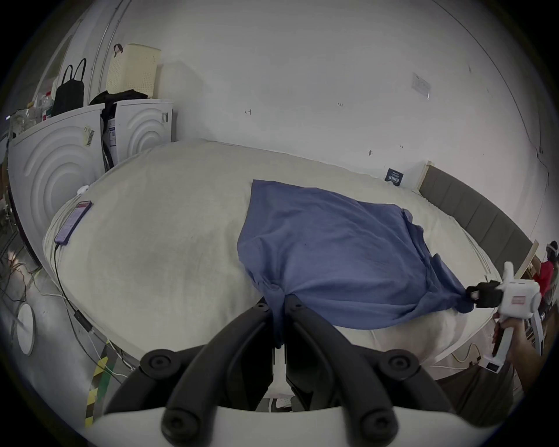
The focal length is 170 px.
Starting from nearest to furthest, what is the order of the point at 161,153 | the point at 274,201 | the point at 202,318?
1. the point at 202,318
2. the point at 274,201
3. the point at 161,153

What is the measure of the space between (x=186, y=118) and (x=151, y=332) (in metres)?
1.504

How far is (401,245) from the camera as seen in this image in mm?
325

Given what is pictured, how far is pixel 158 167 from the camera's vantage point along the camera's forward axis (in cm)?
51.5

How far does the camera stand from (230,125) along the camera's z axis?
3.604 ft

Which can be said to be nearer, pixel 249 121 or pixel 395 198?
pixel 395 198

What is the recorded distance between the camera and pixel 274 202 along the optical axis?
0.408 metres

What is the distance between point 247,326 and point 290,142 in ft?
4.179

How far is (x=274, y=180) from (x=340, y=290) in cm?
44.9

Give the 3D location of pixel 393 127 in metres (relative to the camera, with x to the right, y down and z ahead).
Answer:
(0.924, -0.785, 0.981)

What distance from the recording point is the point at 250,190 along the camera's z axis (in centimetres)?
47.3

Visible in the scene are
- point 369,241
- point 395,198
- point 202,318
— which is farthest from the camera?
point 395,198

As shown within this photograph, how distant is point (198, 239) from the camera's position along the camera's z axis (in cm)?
28.4

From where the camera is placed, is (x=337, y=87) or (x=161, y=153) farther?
(x=337, y=87)

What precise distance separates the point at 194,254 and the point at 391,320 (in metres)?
0.340

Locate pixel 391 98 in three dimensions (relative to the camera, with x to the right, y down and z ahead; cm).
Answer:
(88.0, -99.1, 85.1)

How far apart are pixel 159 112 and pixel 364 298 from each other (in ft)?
4.666

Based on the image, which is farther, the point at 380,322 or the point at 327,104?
the point at 327,104

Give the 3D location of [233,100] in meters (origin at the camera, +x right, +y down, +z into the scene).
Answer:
(-0.349, -0.932, 0.986)

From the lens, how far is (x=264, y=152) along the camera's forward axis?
0.974m

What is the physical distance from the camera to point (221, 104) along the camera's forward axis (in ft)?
3.288

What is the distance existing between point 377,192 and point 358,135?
61.3 cm

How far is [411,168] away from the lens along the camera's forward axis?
1.139 meters
